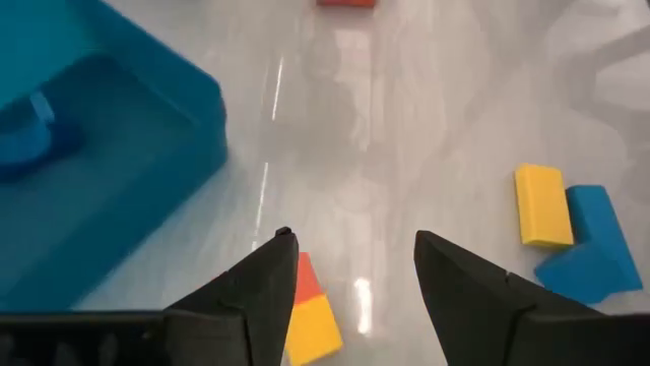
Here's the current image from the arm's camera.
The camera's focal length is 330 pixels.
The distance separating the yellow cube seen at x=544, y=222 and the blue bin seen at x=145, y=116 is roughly twelve inches.
